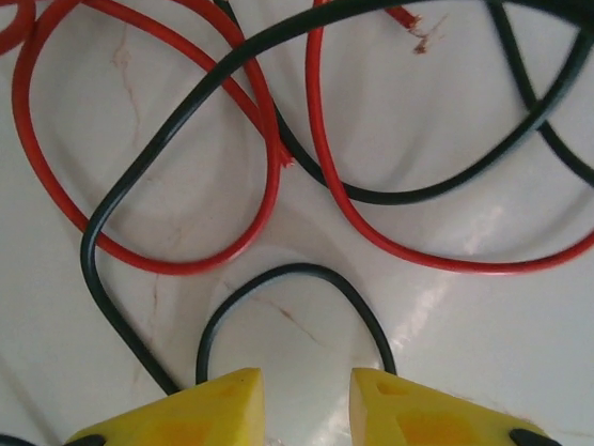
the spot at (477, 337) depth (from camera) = 11.5 cm
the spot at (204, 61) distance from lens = 9.8 cm
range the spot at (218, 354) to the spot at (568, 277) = 9.8 cm
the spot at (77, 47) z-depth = 10.0 cm
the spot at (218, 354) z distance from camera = 11.1 cm
